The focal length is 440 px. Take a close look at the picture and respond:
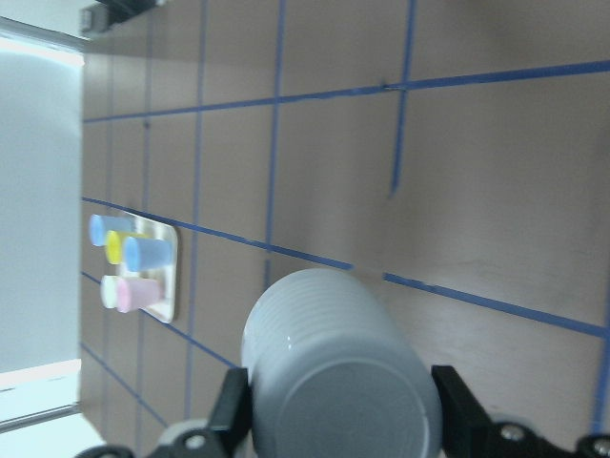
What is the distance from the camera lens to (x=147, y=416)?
109.9 cm

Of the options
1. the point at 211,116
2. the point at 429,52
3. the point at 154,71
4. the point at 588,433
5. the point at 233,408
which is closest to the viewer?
the point at 233,408

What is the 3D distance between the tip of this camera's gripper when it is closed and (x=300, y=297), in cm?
3.7

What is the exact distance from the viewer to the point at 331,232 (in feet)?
2.099

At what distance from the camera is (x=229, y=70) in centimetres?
81.6

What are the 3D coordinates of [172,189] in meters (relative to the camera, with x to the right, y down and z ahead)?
(-0.298, -0.088, 0.981)

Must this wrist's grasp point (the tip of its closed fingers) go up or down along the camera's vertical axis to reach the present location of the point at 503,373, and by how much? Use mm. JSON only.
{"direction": "down", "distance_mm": 94}

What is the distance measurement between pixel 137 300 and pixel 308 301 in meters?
0.899

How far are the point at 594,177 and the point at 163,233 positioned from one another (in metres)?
0.847

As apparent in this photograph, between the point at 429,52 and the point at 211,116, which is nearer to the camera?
the point at 429,52

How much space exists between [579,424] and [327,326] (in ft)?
1.313

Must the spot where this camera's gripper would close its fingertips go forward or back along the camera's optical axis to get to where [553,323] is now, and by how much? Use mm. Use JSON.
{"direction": "forward", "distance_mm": 271}

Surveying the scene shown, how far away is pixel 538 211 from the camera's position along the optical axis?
43.8 cm

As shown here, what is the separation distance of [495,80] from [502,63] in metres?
0.018

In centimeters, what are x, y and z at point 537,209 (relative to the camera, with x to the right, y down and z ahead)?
(22.9, -1.9, 44.0)

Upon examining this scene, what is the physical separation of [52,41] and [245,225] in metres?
1.007

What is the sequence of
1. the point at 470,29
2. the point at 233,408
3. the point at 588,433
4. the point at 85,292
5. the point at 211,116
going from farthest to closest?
the point at 85,292
the point at 211,116
the point at 470,29
the point at 588,433
the point at 233,408

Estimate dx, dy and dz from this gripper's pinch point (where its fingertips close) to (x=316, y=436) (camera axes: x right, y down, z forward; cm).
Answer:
(-0.9, 0.5, -2.7)

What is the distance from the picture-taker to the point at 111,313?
125.5cm

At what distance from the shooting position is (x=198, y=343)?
0.918 metres

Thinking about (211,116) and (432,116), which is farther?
(211,116)

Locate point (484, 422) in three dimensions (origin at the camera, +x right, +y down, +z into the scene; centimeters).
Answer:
(4.6, 5.0, 11.5)

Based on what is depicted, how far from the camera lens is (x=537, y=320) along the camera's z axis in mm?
442

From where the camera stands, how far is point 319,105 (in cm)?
65.2

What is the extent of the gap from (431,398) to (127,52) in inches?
48.41

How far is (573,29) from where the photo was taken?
41.4 centimetres

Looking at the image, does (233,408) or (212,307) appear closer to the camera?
(233,408)
